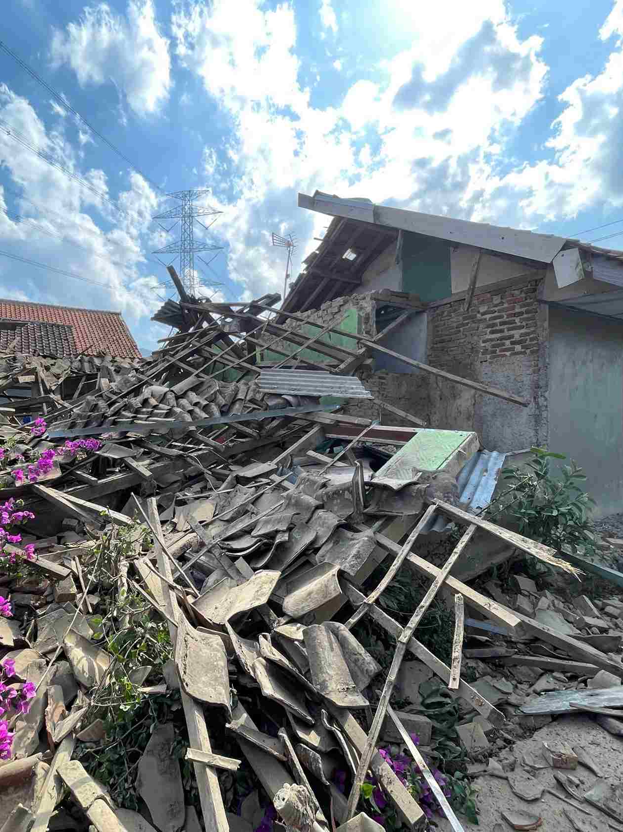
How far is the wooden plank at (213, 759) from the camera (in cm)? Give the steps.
Edges: (185, 753), (240, 767)
Actual size ≈ 24.3 cm
Apparent size = √((240 − 185)² + (767 − 753)²) = 57 px
Focal length ≈ 430 px
Distance = focal length × actual size ÷ apparent size = 430 × 24.3 ÷ 57 = 183.3 cm
